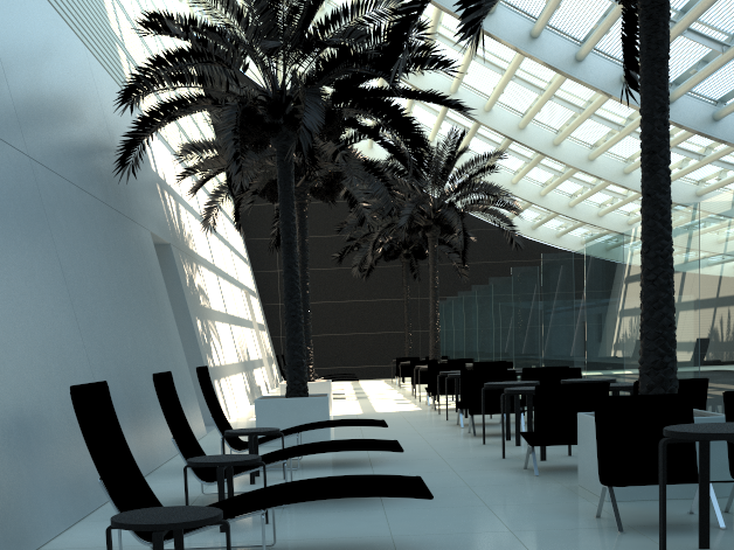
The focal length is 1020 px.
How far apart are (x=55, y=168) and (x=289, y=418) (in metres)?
4.59

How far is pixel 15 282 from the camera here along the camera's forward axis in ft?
26.9

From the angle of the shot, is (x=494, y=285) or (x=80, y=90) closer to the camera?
(x=80, y=90)

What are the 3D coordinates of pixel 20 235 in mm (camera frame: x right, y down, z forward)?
(-2937, -329, 8757)

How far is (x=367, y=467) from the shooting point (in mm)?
10798

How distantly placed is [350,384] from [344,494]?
28.8 m

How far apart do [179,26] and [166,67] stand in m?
0.75

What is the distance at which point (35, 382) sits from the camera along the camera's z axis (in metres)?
7.88

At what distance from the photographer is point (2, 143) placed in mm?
9112

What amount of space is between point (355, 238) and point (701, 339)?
16.6 metres

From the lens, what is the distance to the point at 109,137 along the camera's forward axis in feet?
48.8

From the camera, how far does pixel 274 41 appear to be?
12.6 m

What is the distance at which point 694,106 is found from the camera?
67.6ft

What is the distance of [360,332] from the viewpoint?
128ft

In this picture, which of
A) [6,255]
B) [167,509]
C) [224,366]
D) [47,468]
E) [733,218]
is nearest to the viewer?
[167,509]

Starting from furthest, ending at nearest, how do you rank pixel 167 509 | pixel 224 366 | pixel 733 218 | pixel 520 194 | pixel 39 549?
pixel 520 194 > pixel 224 366 > pixel 733 218 > pixel 39 549 > pixel 167 509

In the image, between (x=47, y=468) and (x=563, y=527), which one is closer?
(x=563, y=527)

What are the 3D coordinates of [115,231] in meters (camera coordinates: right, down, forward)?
(-3.20, -0.53, 13.17)

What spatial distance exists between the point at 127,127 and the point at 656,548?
1287 centimetres

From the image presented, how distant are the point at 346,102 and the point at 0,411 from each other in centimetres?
830

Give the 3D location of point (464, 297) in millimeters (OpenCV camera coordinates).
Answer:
(2630, 629, 27979)

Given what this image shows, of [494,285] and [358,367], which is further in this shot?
[358,367]

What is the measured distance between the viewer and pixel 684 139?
73.4 feet
